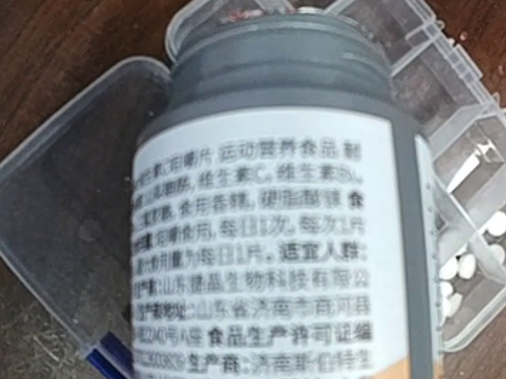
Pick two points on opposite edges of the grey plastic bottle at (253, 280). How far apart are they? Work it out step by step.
Actual size ≈ 4.2 cm
Edges: (133, 285), (435, 274)
Size in pixels = √((435 - 133)² + (285 - 274)²) = 302 px
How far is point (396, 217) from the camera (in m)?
0.061
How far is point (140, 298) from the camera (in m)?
0.065
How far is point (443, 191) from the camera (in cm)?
14.0
